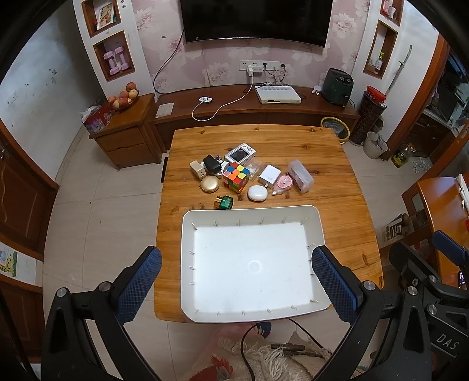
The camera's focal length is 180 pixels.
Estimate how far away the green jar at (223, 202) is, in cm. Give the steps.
Real size ≈ 4.8 cm
Endpoints: (214, 202), (233, 202)
Size in pixels = 233 - 214 = 19 px
Depth = focal length × real size / size in pixels = 180 × 4.8 / 19 = 45.5 cm
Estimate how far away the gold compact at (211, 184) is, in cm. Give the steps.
Real size ≈ 5.2 cm
Endpoints: (200, 183), (219, 185)
Size in pixels = √((219 - 200)² + (185 - 183)²) = 19 px
Depth = focal length × real size / size in pixels = 180 × 5.2 / 19 = 49.3 cm
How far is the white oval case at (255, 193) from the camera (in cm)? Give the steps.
Real size ≈ 5.6 cm
Endpoints: (246, 193), (267, 193)
Size in pixels = 267 - 246 = 21 px
Depth = focal length × real size / size in pixels = 180 × 5.6 / 21 = 48.0 cm
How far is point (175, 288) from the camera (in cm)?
37.5
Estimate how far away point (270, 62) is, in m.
1.121
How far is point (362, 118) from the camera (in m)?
1.206
